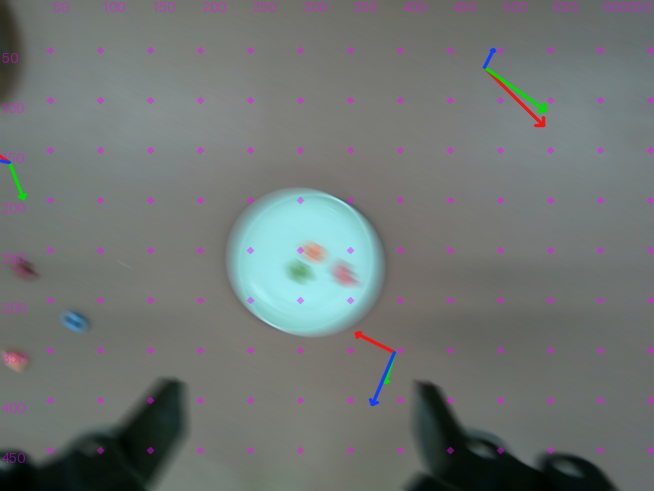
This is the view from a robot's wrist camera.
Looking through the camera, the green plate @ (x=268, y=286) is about 56 cm away.
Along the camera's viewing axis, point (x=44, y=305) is 58 cm out.
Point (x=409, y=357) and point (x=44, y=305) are 54 cm apart.
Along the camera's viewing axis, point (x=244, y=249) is 54 cm out.
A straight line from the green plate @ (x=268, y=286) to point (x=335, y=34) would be 35 cm long.
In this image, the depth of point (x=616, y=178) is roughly 53 cm.
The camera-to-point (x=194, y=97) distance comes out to 52 cm.
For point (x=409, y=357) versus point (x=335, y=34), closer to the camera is point (x=335, y=34).
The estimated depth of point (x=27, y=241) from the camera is 56 cm.
